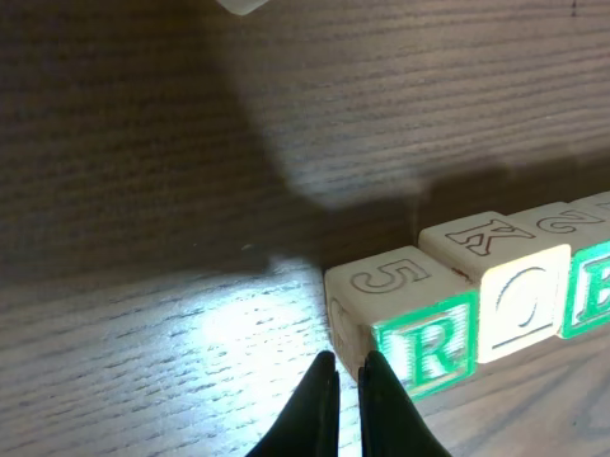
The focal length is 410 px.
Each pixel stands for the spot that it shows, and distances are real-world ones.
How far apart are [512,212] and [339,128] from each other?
0.070 m

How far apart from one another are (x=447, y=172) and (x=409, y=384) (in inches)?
2.39

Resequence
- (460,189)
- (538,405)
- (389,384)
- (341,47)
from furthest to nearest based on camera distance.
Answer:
(538,405), (460,189), (341,47), (389,384)

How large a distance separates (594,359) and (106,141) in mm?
210

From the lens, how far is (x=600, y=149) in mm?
135

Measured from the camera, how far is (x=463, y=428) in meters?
0.161

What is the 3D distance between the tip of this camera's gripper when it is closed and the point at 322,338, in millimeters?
30

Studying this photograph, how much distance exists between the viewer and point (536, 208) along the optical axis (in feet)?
0.431

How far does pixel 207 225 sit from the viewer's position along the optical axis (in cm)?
10.3

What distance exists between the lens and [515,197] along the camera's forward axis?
130mm

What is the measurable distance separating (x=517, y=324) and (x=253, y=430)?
0.084m

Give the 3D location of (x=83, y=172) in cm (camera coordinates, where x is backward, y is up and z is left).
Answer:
(-9.1, 1.2, 4.6)

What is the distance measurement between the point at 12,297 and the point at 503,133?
0.134 metres

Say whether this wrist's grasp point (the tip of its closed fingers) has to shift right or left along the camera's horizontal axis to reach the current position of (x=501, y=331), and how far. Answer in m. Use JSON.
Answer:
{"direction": "right", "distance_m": 0.043}

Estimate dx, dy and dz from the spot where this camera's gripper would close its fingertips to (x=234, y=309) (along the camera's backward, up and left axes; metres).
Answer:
(-0.018, 0.012, 0.027)

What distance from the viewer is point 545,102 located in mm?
121

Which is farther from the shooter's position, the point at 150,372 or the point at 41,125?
the point at 150,372

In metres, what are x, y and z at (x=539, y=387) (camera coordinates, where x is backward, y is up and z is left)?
(-0.170, -0.070, -0.102)

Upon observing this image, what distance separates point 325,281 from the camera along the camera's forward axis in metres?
0.116

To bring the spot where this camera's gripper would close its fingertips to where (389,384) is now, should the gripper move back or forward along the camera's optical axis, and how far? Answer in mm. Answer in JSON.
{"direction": "back", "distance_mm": 18}

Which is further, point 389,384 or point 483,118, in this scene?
point 483,118

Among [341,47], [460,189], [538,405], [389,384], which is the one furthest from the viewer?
[538,405]

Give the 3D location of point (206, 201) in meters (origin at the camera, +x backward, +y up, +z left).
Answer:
(-0.101, 0.006, 0.023)

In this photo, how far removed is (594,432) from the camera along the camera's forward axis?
0.650 ft

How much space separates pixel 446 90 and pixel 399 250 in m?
0.047

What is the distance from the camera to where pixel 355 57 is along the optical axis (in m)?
0.100
